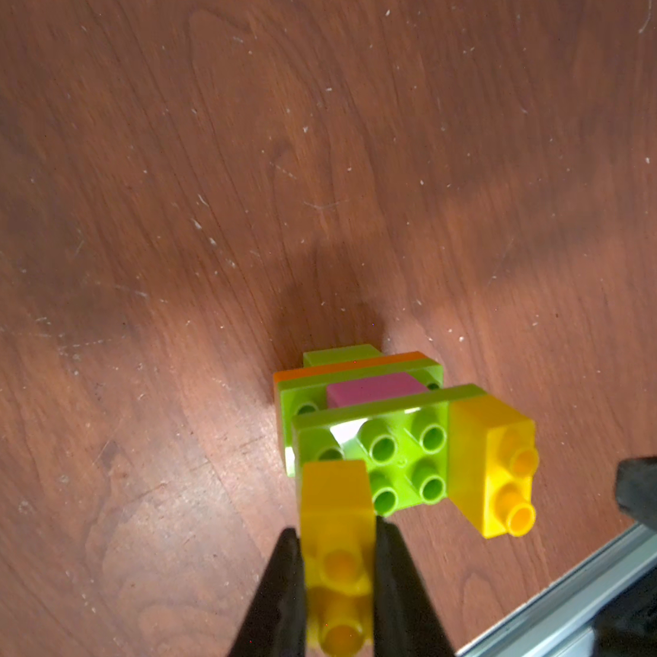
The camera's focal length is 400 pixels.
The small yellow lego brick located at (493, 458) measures 2.5 cm across.
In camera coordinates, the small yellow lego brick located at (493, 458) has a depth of 11.1 cm.
